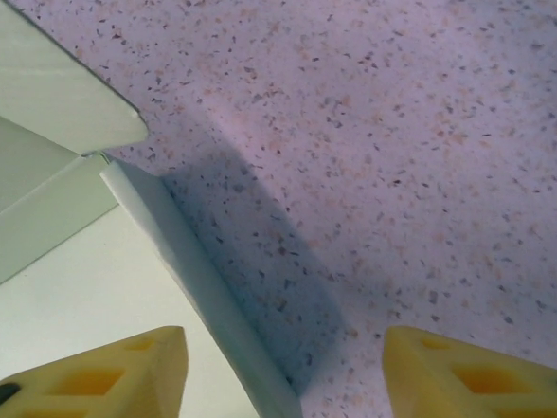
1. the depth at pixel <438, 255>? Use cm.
About 13.8 cm.
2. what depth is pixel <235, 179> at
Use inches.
About 5.7 in.
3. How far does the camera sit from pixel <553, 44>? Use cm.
About 13.8 cm.
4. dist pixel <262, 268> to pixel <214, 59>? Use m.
About 0.084 m.
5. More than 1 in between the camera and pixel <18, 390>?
Yep.
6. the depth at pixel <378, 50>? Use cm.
About 14.2 cm.
